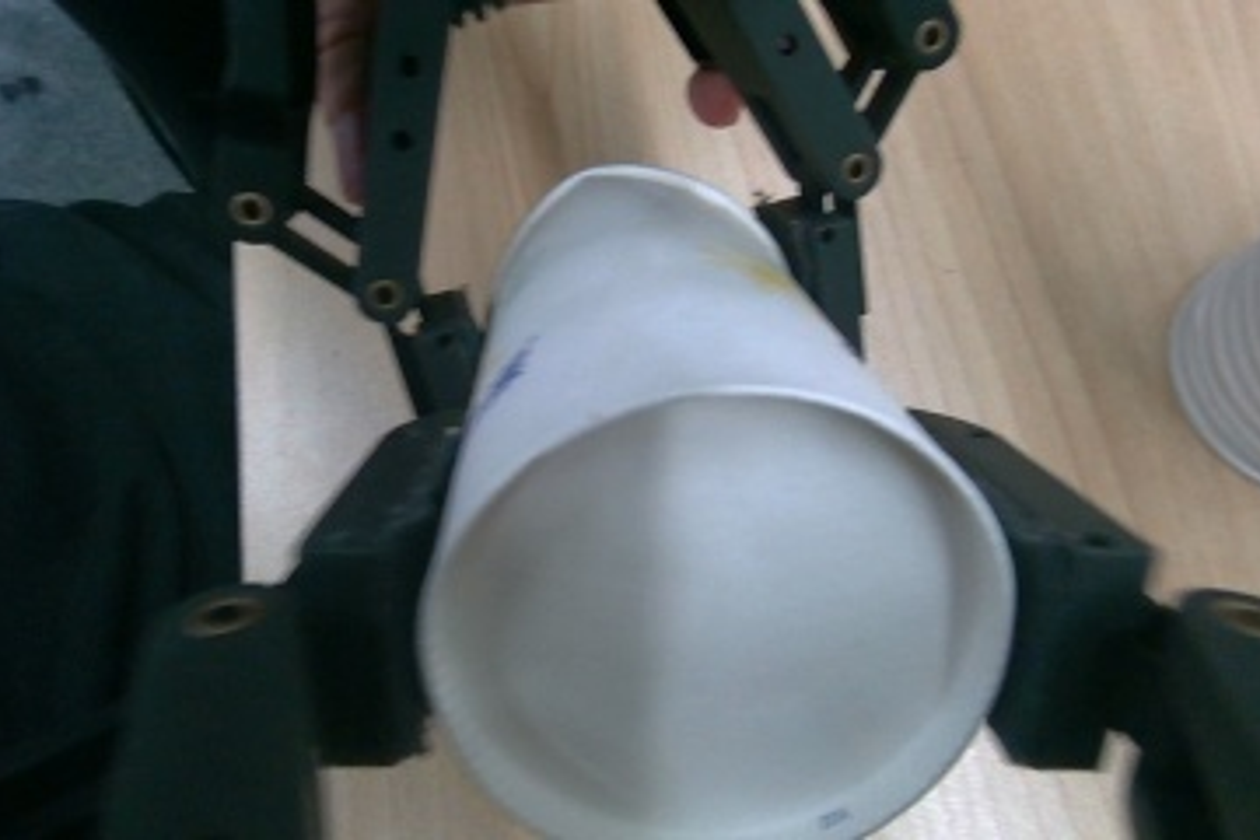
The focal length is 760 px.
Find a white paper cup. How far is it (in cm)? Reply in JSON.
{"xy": [715, 610], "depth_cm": 7.1}
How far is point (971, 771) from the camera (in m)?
0.180
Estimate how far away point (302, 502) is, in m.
0.206
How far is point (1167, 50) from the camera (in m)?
0.234
